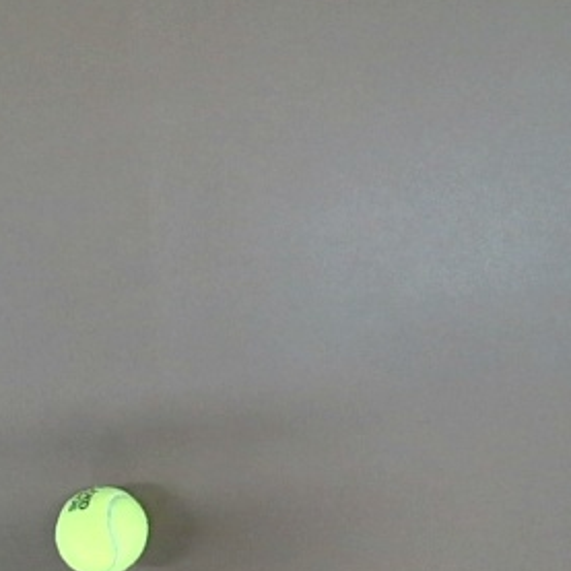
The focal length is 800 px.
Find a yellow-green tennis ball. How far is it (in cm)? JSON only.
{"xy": [99, 522], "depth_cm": 57.3}
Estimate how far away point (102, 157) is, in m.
0.621
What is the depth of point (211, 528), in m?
0.634
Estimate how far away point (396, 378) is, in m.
0.621
